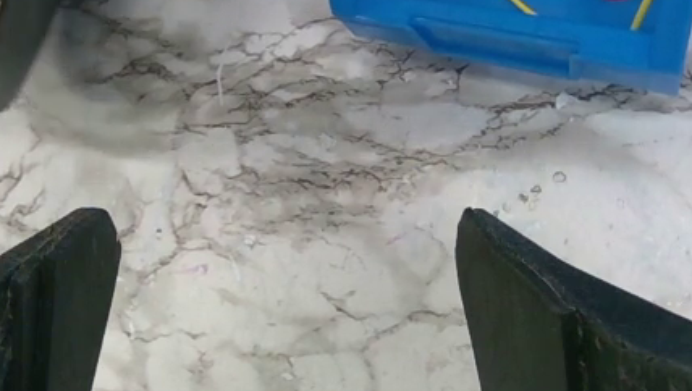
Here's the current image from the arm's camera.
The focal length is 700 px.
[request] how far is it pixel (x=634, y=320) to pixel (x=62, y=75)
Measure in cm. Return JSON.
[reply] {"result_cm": 44.2}
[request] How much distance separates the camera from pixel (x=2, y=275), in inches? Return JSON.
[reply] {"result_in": 4.0}
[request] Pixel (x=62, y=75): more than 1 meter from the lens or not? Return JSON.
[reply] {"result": false}
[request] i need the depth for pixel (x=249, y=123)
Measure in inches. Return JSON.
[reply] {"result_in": 15.7}
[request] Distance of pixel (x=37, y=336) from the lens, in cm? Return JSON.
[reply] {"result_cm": 10.7}
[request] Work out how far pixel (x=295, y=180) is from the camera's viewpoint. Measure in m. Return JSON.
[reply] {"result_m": 0.383}
